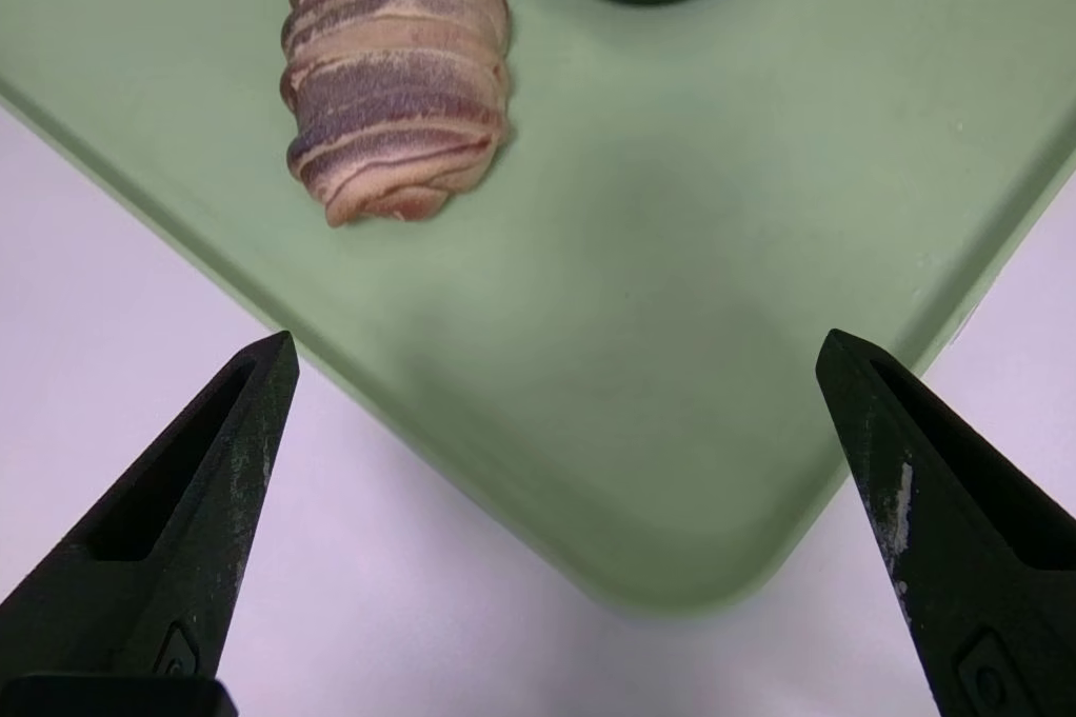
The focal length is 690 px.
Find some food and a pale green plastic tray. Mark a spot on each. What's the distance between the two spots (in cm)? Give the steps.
Food: at (394, 81), depth ≈ 18.5 cm
Pale green plastic tray: at (788, 160), depth ≈ 20.0 cm
Gap across the image ≈ 11.4 cm
Depth gap = 20.0 - 18.5 = 1.5 cm
Distance = sqrt(gap across the image^2 + depth gap^2) = sqrt(11.4^2 + 1.5^2) = 11.5 cm
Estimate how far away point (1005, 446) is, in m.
0.175
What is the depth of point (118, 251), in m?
0.248
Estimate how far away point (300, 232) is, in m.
0.230
